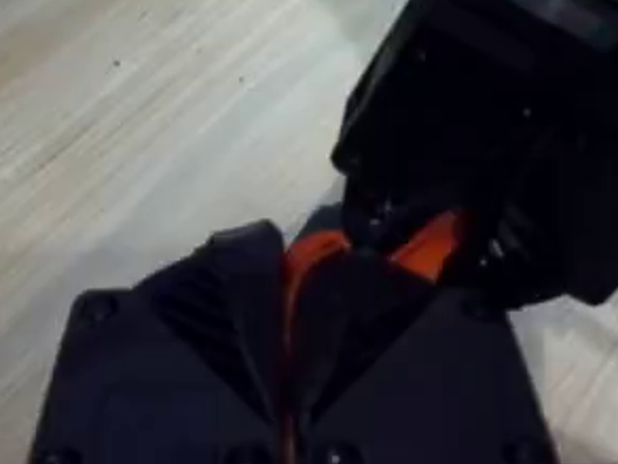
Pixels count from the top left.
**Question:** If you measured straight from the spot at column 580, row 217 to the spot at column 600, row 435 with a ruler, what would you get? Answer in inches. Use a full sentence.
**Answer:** The distance of the spot at column 580, row 217 from the spot at column 600, row 435 is about 5.5 inches.

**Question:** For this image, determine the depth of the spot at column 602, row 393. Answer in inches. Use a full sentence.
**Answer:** Along the camera's viewing axis, the spot at column 602, row 393 is 12.3 inches out.

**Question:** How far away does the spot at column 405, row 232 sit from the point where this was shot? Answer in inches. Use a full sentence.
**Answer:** The estimated depth of the spot at column 405, row 232 from the camera is 9.0 inches.

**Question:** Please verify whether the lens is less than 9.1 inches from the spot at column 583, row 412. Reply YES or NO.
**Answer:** NO

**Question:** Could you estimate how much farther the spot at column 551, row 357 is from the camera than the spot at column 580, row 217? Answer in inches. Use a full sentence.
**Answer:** The distance from the camera to the spot at column 551, row 357 exceeds that to the spot at column 580, row 217 by 4.4 inches.

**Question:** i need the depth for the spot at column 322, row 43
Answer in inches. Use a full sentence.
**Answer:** The camera is separated from the spot at column 322, row 43 by 13.8 inches.

